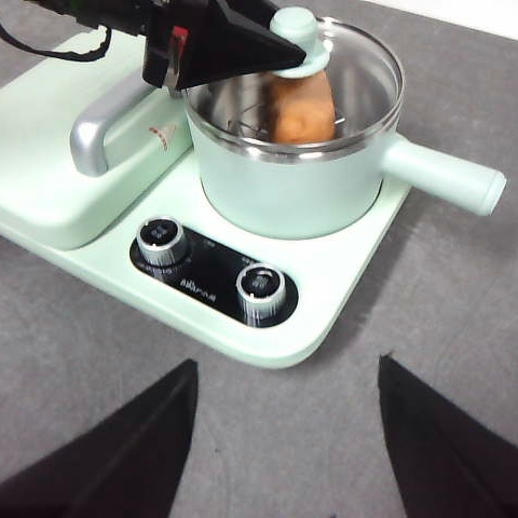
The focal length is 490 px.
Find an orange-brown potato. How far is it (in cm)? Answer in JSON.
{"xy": [301, 110], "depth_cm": 34.2}
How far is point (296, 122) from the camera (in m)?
0.342
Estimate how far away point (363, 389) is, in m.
0.362
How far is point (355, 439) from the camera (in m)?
0.340
